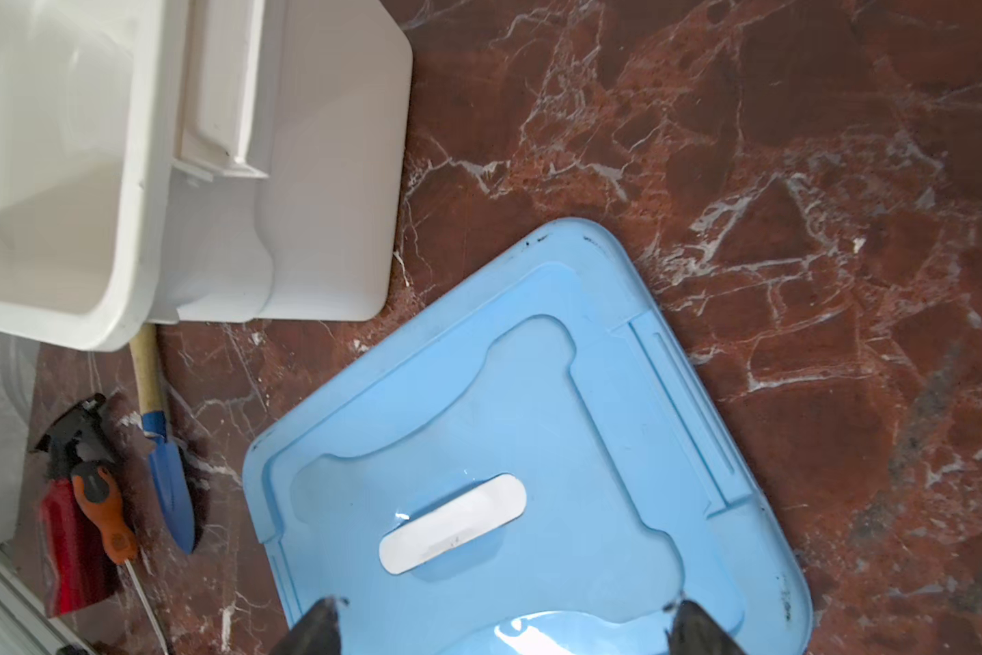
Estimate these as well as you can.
Is the white bin seen at (135, 111) a place that the blue lid reaches by moving closer to the camera or farther from the camera?
Answer: closer
Which way along the image's horizontal axis does the blue lid need to go to meet the white bin seen at (135, 111)? Reply with left or right.
Answer: left
For the white bin seen at (135, 111) to reach the blue lid, which vertical direction in the image does it need to move?
Answer: down
